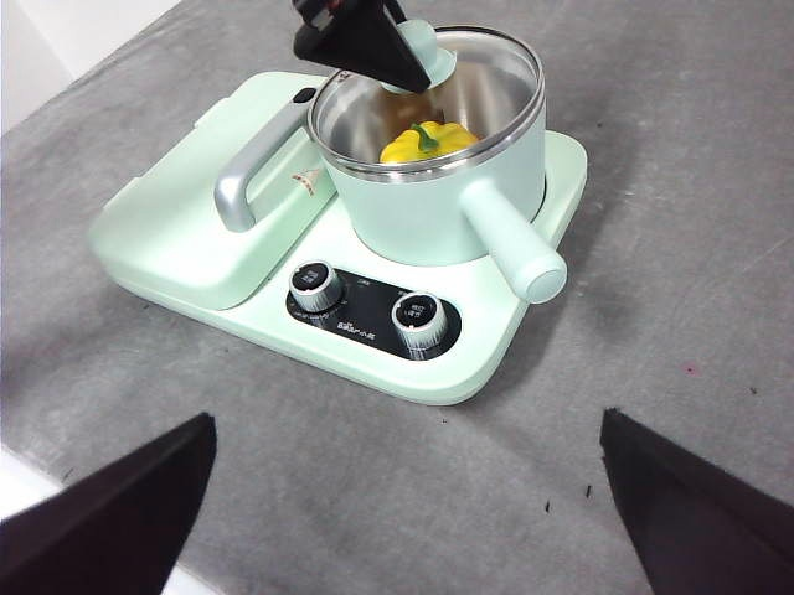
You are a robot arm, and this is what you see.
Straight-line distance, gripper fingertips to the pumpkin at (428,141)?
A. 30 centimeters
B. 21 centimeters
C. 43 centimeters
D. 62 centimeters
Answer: A
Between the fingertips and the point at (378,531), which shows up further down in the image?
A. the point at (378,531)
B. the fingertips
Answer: A
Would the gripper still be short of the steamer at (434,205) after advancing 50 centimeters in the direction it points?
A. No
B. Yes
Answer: A
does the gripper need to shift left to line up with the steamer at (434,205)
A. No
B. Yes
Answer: A
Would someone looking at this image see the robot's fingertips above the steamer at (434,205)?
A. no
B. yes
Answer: A
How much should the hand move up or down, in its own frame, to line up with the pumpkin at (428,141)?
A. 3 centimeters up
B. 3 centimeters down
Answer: A
